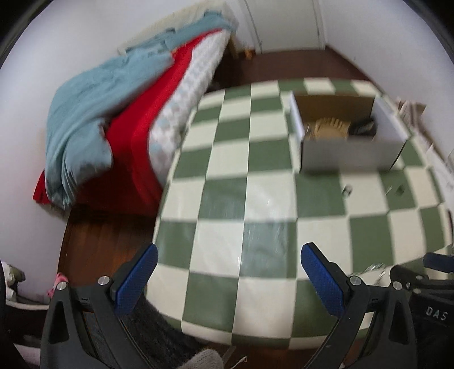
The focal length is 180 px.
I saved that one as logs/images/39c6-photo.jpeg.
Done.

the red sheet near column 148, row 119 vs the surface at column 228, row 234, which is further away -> red sheet near column 148, row 119
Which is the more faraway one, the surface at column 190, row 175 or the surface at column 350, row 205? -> surface at column 190, row 175
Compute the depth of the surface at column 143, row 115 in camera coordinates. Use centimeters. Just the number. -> 43.8
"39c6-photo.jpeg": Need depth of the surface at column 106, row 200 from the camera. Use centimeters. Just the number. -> 60.9
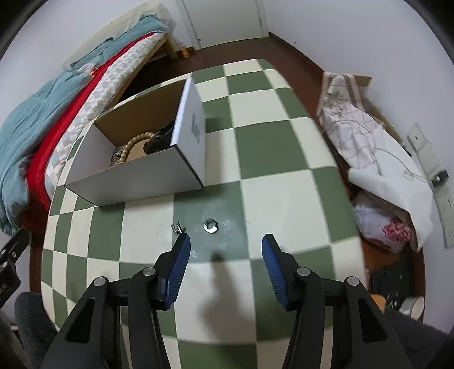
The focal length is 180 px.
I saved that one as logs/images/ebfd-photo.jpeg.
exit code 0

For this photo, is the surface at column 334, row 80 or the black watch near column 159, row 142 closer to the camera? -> black watch near column 159, row 142
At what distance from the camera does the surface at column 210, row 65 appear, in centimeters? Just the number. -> 127.5
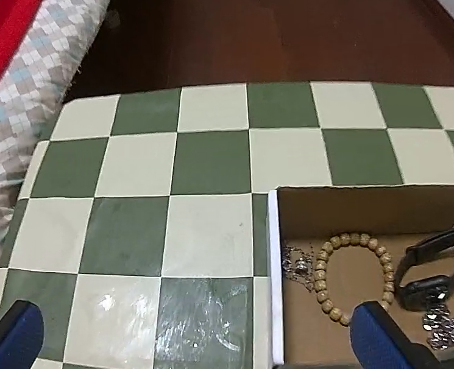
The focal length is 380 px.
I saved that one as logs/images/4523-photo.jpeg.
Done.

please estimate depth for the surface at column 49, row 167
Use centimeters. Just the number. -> 37.8
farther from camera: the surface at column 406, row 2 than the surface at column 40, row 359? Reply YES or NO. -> YES
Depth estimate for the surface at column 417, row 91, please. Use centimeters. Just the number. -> 41.7
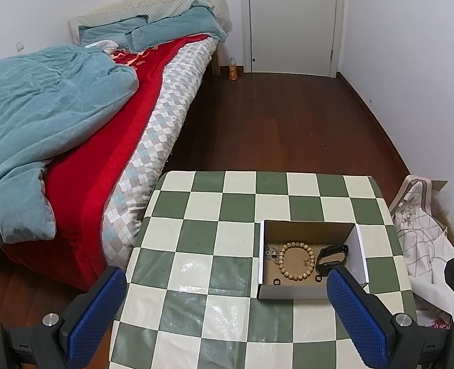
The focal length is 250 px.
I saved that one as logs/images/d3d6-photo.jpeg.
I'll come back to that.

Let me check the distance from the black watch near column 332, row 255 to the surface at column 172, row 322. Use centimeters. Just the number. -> 32.4
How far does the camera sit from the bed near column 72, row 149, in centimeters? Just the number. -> 64.0
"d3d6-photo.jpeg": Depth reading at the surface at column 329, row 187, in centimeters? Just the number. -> 56.1
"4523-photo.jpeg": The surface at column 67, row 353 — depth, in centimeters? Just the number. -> 26.3
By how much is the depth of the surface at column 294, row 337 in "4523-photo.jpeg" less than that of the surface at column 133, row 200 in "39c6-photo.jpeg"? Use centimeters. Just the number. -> 29.5
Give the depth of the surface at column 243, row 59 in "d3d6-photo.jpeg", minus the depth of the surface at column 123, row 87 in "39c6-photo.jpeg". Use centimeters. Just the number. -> 163.8
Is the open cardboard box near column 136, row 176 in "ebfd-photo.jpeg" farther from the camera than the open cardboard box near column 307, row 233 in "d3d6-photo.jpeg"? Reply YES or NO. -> NO
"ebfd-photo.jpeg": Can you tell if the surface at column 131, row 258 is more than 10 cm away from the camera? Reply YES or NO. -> YES
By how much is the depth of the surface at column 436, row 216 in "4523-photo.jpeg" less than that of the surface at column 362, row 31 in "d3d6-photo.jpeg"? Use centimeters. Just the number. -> 115.1
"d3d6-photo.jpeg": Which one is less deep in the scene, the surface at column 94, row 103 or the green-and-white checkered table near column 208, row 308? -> green-and-white checkered table near column 208, row 308
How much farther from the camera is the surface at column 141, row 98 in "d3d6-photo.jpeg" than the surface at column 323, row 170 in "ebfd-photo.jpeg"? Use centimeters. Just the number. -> 69.2
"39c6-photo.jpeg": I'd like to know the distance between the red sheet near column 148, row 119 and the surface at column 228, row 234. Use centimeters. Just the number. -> 38.7
